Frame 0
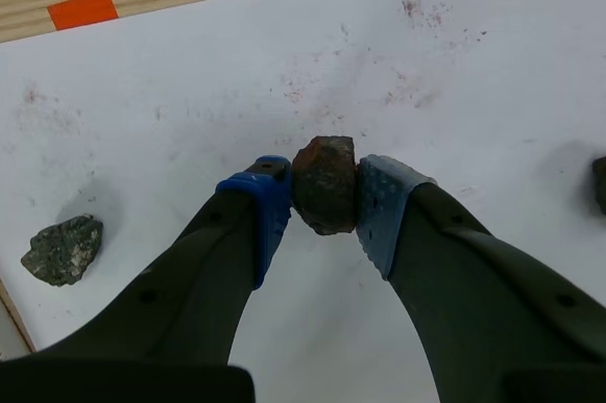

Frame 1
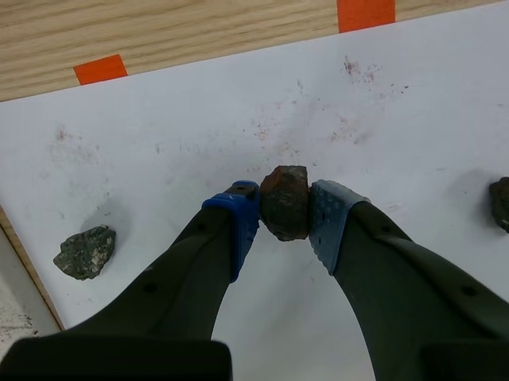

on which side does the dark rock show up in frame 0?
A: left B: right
A: left
